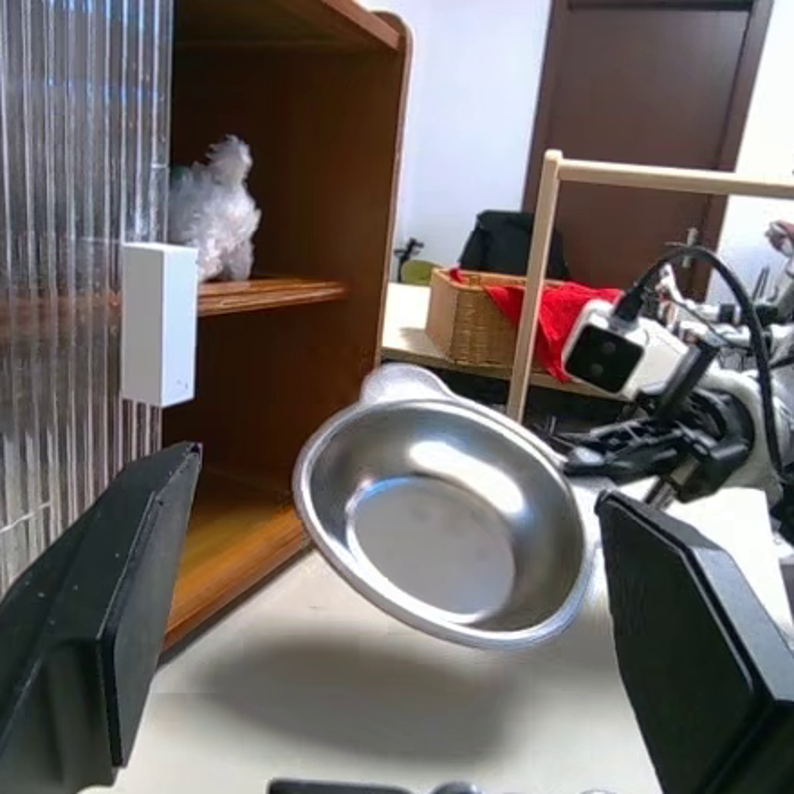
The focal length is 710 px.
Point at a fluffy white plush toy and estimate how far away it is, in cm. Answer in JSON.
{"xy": [212, 215], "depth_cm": 36.5}
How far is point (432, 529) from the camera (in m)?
0.347
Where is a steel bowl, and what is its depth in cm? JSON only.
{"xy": [441, 509], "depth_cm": 35.7}
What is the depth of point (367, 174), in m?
0.442
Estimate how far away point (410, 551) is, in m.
0.333
